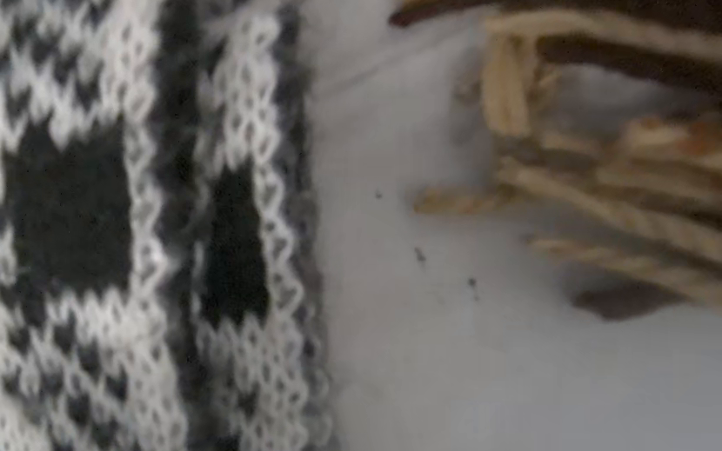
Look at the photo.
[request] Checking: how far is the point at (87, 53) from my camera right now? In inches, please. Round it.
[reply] Close to 3 inches.
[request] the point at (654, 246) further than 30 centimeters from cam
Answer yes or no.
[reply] No
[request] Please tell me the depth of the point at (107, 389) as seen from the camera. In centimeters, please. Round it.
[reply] Close to 8 centimeters.
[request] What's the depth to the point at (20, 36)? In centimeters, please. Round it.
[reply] Approximately 8 centimeters.
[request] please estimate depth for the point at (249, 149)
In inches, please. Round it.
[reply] Maybe 3 inches.
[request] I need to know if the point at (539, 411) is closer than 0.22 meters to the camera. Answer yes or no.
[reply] Yes
